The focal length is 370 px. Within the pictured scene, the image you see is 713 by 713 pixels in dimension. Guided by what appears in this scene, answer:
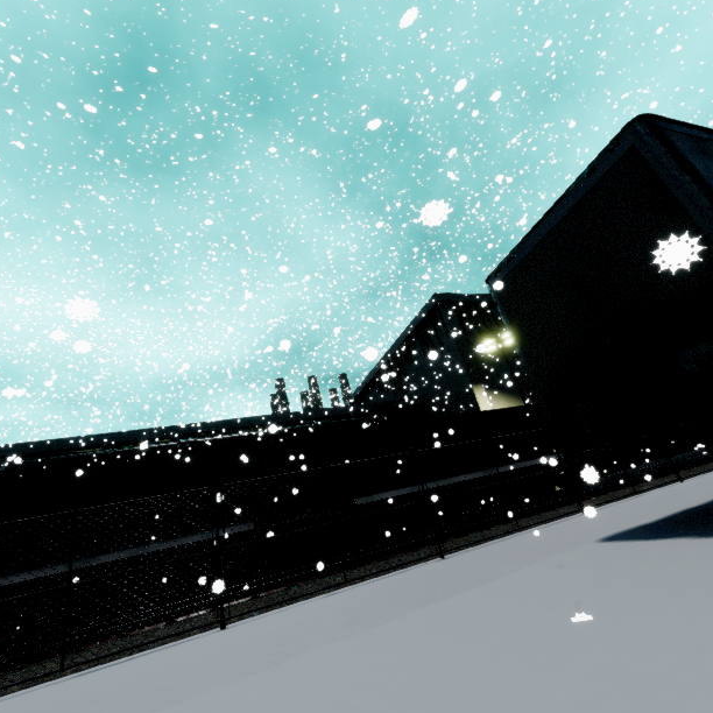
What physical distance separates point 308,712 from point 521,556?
21.7ft

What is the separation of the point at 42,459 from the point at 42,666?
24001 millimetres

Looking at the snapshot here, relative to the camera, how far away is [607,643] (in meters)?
1.78

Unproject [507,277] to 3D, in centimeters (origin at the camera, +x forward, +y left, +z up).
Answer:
(533, -217, 113)

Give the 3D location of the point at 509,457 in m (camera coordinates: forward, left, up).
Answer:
(15.60, -6.43, -4.24)

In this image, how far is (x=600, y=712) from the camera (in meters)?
1.30

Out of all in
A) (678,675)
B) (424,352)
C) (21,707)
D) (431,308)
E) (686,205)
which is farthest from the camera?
(424,352)

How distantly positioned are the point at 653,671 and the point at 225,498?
1183 cm

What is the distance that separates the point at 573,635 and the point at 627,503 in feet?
30.4

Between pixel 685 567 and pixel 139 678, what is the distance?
5270mm

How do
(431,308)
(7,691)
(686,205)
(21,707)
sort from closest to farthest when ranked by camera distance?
(686,205) < (21,707) < (7,691) < (431,308)

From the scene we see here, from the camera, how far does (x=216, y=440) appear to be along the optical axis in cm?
2770

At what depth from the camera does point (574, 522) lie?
27.9ft

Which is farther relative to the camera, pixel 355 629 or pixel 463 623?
pixel 355 629

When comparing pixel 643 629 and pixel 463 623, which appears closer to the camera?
pixel 643 629

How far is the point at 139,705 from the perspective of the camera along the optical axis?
11.6 feet

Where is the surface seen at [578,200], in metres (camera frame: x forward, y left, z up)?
(4.22, -2.53, 1.77)

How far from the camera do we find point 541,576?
11.0ft

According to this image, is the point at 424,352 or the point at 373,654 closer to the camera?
the point at 373,654

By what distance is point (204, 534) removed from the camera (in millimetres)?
10885

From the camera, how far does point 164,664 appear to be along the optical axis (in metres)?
4.43

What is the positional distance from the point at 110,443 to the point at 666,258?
31493 millimetres

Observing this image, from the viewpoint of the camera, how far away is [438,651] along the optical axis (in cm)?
221
